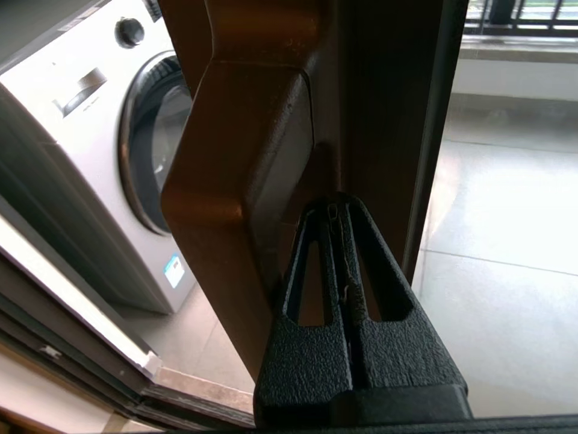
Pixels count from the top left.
**In this picture, how far from the camera is the surface at 477,163? Use centimetres. Reply in plain English.**
Its depth is about 138.9 cm.

**More than 170 cm between the camera and the surface at 140,299?**
No.

**Tell me the distance between the surface at 18,145 and the surface at 510,383. Use centimetres. Reply in plain English.**
approx 122.0 cm

**Estimate depth: the surface at 551,61. Use centimetres. Reply in plain English.**
About 126.4 cm.

**How far from the camera would you say the surface at 510,383 is? Use centimetres. Reply in plain English.**
Around 95.9 cm.

**What is the distance between the camera and the surface at 18,145? Use centimetres. Reply in plain English.**
Roughly 70.2 cm from the viewpoint.

**Check whether the distance from the camera to the surface at 26,132 exceeds 49 cm.**
Yes.

